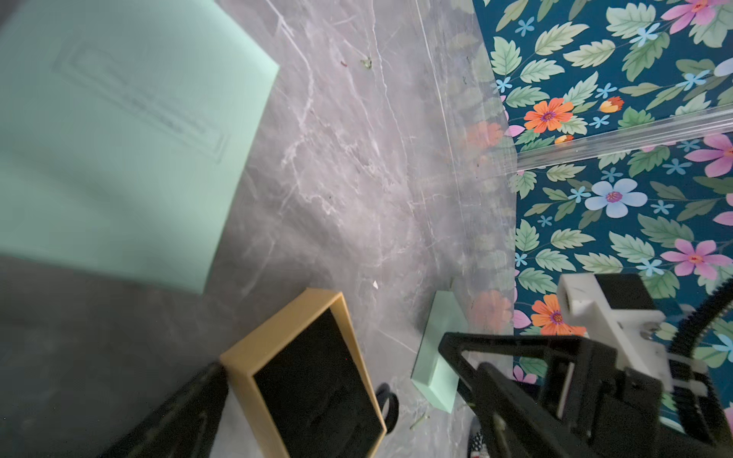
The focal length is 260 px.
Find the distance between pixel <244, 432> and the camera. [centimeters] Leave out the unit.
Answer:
10.2
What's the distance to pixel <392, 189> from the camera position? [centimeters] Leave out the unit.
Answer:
19.3
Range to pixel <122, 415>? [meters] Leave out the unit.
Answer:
0.076
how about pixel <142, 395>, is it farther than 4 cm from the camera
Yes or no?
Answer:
yes
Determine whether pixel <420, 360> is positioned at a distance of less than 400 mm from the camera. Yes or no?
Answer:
yes
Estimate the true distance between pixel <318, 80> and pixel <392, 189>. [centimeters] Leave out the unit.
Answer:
8.5
